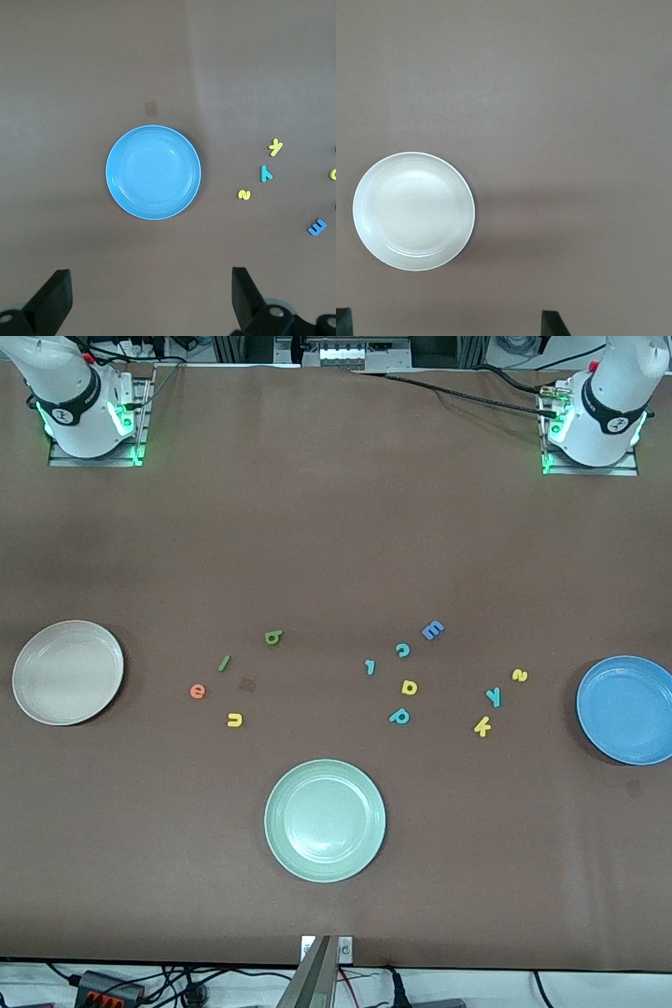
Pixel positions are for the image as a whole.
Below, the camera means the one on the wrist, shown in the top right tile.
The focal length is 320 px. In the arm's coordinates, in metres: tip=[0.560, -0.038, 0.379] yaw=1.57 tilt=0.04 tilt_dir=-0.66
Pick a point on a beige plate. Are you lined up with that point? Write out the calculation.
Beige plate: at (412, 211)
Spot straight below the gripper: (467, 203)
Offset right in the picture ≈ -0.094 m
Offset up in the picture ≈ -0.015 m
Picture right, in the arm's axes = (cos(yaw), sin(yaw)) = (cos(1.57), sin(1.57)) = (0.001, 1.000)
Picture up, in the arm's axes = (-sin(yaw), cos(yaw)) = (-1.000, 0.001)
Move = offset right × picture right + offset up × picture up = -0.094 × (0.001, 1.000) + (-0.015) × (-1.000, 0.001) = (0.015, -0.094) m
New position = tip + move = (0.560, -0.038) + (0.015, -0.094) = (0.575, -0.132) m
Distance to move = √(0.015² + (-0.094)²) = 0.095 m
Lined up (within 0.02 m)? 0.095 ≥ 0.02, so no
